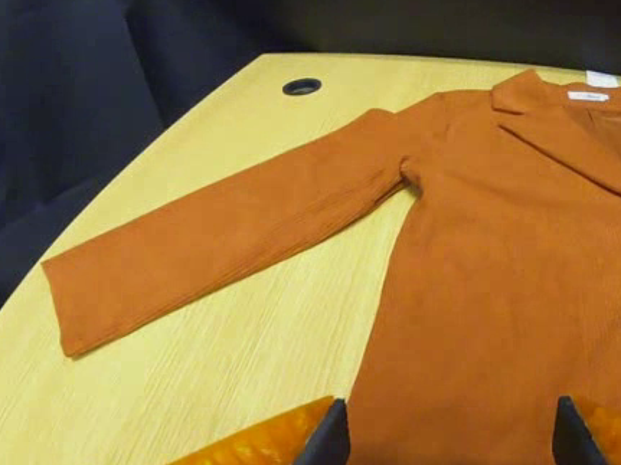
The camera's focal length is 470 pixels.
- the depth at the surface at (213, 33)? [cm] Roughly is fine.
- Depth: 73 cm.
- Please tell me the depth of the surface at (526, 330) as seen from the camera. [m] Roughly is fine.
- It's about 0.27 m away.
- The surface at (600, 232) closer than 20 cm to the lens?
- no
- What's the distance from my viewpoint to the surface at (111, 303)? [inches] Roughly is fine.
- Depth: 14 in.
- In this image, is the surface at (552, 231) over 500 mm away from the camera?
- no
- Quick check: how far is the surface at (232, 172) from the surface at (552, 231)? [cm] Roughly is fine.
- About 32 cm.
